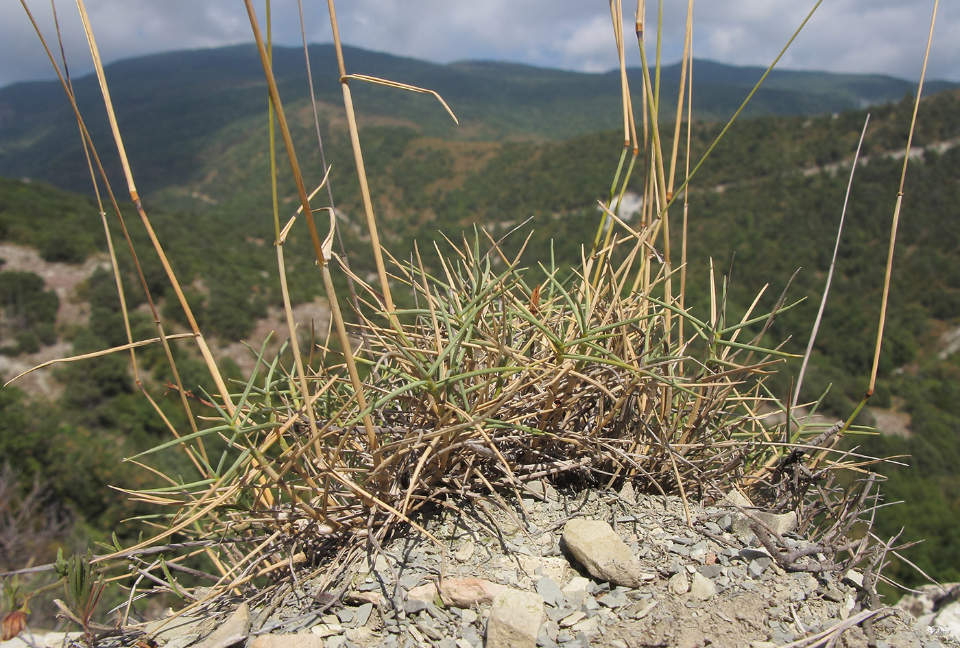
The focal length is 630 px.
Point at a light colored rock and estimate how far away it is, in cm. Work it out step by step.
Position in the image: (604, 553)
Opposite edges: (566, 523), (642, 583)
Size in the image = √((642 − 566)² + (583 − 523)²) = 97 px
Real size ≈ 4.0 cm
Distance = focal length × real size / size in the image = 630 × 4.0 / 97 = 26.0 cm
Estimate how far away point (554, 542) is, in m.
0.28
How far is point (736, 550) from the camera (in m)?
0.27
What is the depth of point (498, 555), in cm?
27.1
